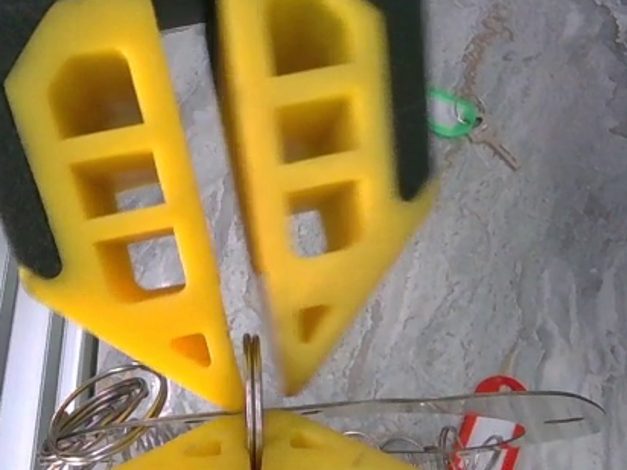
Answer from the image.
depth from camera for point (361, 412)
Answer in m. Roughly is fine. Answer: About 0.25 meters from the camera.
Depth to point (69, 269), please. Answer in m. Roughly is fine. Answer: It's 0.07 meters away.
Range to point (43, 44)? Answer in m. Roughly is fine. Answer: Roughly 0.07 meters.
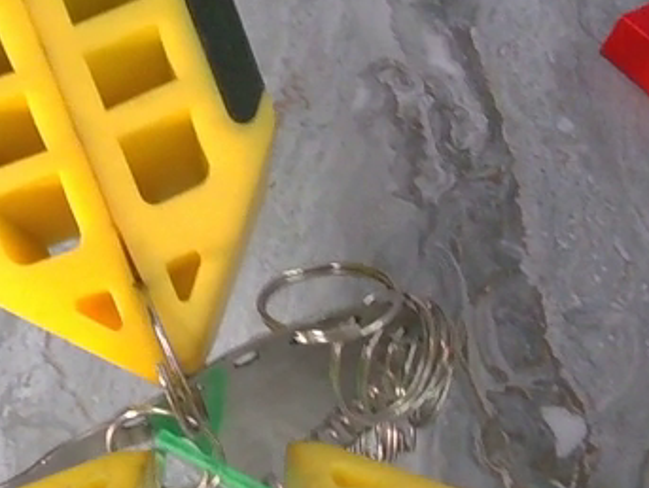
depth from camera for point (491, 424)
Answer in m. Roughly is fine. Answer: About 0.33 meters from the camera.
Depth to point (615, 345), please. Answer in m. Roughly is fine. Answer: It's 0.37 meters away.
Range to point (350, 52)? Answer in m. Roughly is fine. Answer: Roughly 0.45 meters.
